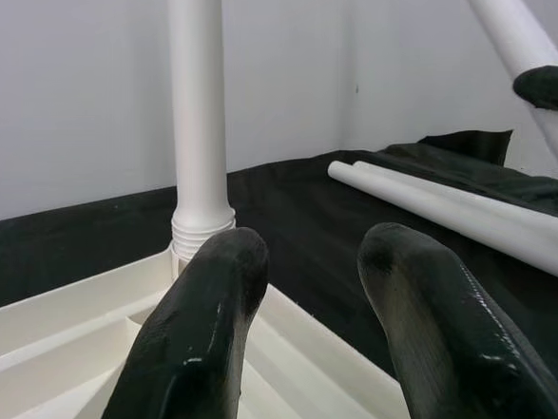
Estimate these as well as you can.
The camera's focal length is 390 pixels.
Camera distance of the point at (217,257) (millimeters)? About 77 millimeters from the camera.
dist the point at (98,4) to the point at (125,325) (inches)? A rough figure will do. roughly 12 inches
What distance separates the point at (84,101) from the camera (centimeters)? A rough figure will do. Around 39 centimeters.
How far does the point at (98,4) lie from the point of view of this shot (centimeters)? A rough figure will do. The point at (98,4) sits about 38 centimeters away.
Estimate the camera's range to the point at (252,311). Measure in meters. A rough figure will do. Its depth is about 0.09 meters.
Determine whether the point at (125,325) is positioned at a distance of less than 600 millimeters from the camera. Yes
